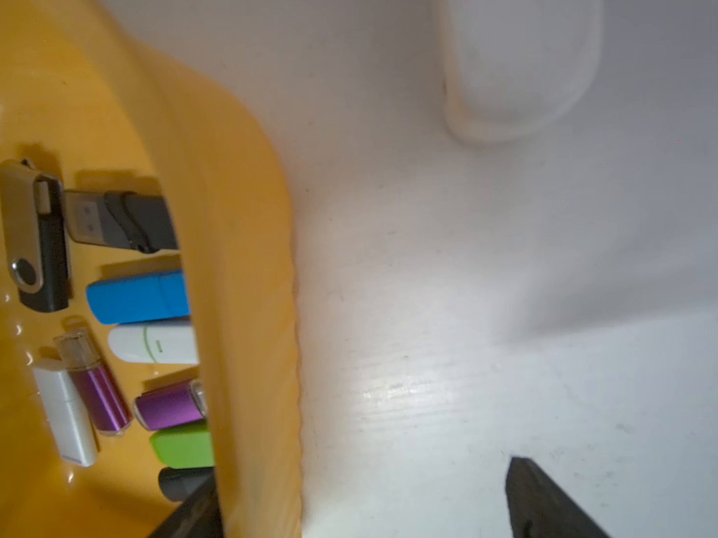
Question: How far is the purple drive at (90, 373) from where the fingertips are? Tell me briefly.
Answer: About 14.1 cm straight-line.

